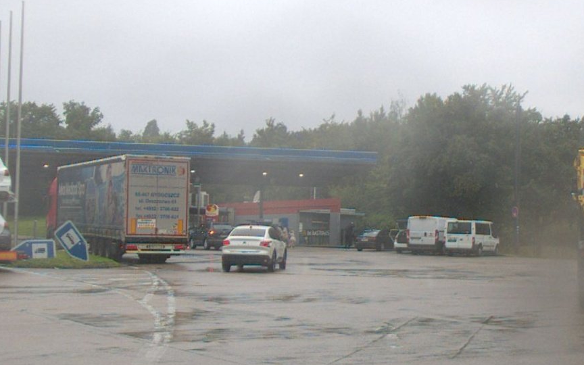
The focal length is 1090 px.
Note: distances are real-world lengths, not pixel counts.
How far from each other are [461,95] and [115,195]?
3876 centimetres

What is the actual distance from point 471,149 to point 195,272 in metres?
31.9

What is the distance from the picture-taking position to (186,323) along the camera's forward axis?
42712 millimetres

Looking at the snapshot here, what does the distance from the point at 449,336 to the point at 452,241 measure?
1871 inches

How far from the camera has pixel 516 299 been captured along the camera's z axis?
23557 mm

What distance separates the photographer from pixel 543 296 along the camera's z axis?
24.6 metres

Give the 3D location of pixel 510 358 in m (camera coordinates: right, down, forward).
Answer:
(2.51, 1.93, 12.40)

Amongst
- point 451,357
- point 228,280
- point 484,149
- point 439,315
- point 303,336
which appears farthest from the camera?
point 484,149

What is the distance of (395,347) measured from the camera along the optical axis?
13.6m

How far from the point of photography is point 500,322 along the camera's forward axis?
1741cm

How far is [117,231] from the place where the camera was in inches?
1654

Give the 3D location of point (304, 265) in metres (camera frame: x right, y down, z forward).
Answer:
(0.42, 2.60, 35.99)

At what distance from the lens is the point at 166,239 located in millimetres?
42416

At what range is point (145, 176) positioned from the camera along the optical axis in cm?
4227

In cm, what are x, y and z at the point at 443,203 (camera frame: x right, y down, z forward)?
(1047, 136, 7506)

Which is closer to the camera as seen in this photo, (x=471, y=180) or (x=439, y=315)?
(x=439, y=315)

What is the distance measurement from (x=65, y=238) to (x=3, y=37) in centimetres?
1527

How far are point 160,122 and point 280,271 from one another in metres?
9.49

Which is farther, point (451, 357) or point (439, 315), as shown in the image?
point (439, 315)

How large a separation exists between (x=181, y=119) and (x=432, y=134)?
34.5 m

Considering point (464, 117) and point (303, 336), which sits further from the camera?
point (464, 117)

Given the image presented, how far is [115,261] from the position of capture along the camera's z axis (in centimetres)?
3865

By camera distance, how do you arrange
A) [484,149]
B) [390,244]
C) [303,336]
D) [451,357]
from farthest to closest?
1. [484,149]
2. [390,244]
3. [303,336]
4. [451,357]
